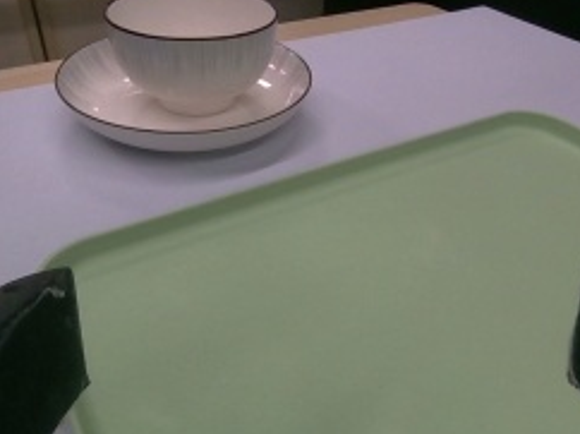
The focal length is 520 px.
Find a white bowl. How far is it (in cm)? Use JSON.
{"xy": [190, 17], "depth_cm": 39.3}
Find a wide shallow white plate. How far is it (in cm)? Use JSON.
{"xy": [116, 109], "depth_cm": 38.0}
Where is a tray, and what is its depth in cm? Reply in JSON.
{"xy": [331, 396], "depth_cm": 21.2}
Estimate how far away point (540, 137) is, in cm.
38.7
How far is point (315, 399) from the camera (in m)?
0.21
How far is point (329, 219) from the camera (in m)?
0.30
